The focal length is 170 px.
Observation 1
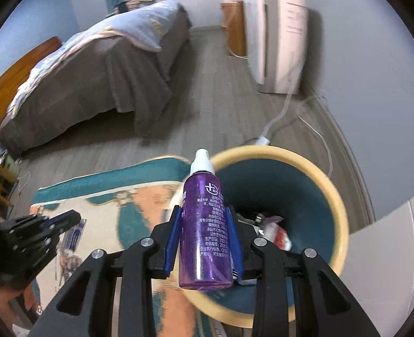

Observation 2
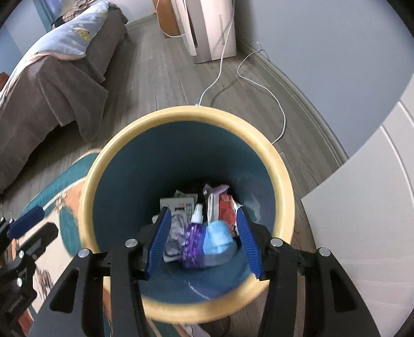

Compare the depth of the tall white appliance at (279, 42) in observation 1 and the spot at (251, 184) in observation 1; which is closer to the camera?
spot at (251, 184) in observation 1

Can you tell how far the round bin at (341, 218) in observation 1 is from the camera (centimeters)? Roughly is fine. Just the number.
17

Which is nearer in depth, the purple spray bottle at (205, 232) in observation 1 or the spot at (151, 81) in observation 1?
purple spray bottle at (205, 232) in observation 1

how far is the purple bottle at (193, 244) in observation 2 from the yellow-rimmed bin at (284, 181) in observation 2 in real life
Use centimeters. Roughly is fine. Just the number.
21

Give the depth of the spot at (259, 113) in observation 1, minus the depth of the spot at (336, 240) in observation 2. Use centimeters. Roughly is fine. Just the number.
46

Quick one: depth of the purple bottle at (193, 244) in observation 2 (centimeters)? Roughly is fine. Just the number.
29

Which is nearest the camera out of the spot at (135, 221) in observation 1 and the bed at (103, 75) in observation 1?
spot at (135, 221) in observation 1

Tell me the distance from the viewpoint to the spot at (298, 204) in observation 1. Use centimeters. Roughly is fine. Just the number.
28

